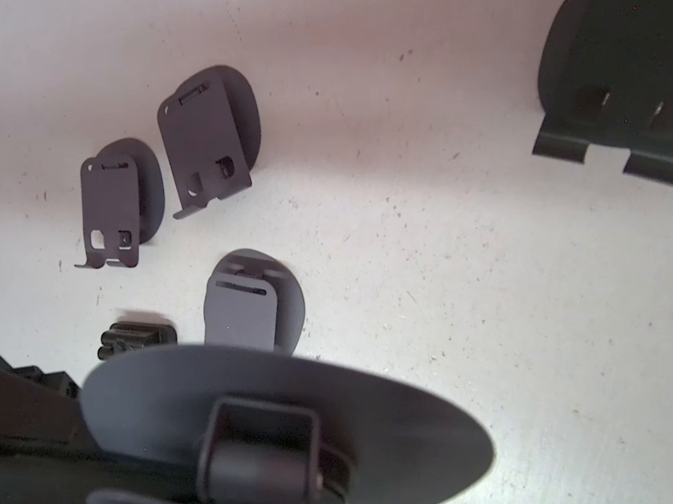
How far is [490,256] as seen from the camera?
26.5 centimetres

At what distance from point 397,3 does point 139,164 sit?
0.212 meters

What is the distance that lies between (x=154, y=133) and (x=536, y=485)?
1.140ft

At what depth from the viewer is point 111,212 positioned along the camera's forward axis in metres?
0.327

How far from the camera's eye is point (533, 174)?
257 millimetres

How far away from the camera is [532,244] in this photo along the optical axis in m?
0.258

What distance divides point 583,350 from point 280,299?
180mm

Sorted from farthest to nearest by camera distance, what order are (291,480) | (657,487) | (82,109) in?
(82,109), (657,487), (291,480)

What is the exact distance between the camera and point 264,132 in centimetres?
30.6

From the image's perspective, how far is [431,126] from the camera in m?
0.272

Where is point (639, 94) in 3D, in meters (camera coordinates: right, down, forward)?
(0.121, -0.059, 0.205)

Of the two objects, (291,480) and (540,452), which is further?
(540,452)

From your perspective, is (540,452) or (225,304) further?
(225,304)

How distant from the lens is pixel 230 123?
0.961 feet

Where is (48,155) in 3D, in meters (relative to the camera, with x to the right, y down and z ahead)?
(-0.274, -0.086, 0.377)

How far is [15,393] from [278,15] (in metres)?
0.271

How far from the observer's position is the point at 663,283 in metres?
0.242

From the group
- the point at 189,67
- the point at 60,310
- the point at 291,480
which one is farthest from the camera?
the point at 60,310

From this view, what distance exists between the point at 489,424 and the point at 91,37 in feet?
1.345

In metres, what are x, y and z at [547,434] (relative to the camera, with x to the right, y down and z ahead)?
(0.117, 0.098, 0.260)

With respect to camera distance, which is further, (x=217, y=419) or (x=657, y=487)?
(x=657, y=487)

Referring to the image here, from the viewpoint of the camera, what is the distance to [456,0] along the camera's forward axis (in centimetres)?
26.5

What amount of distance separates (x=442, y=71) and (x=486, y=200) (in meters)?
0.074
